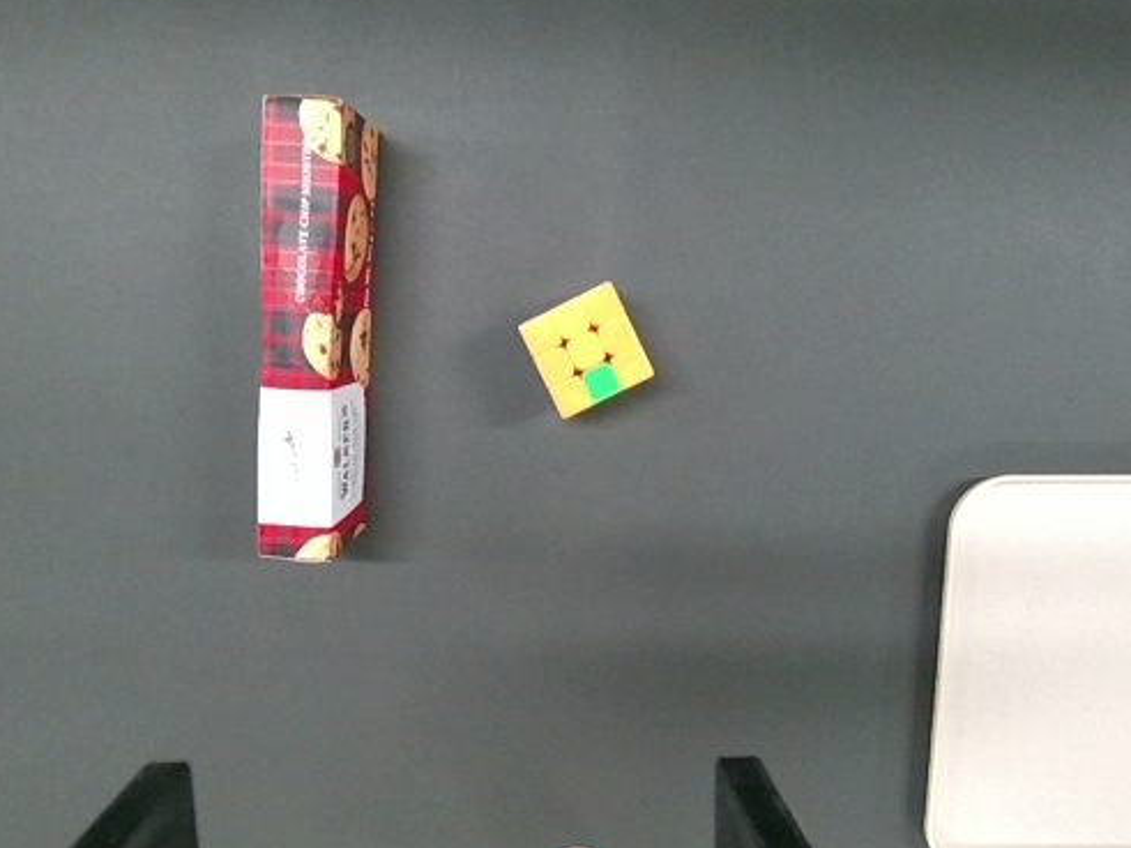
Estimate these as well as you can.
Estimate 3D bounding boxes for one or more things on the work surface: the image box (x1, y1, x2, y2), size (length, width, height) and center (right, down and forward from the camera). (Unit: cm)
- red cookie box: [258, 97, 382, 562], [22.8, 4.6, 9.3], [-13.1, -4.7, 48.6] cm

